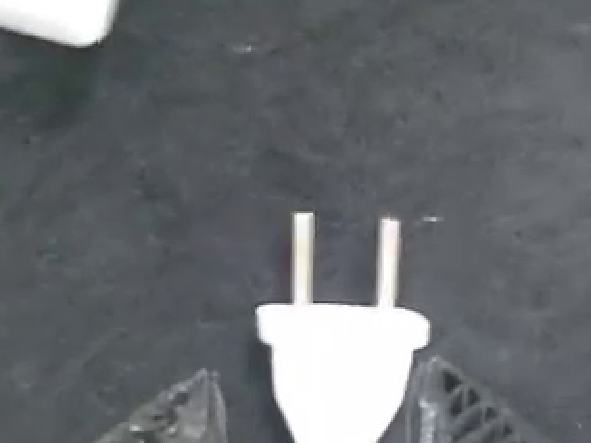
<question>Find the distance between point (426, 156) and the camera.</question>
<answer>0.135 m</answer>
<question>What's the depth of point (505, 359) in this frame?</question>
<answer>0.138 m</answer>
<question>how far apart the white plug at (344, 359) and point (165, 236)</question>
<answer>0.033 m</answer>
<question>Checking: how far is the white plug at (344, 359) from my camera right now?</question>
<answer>0.123 m</answer>
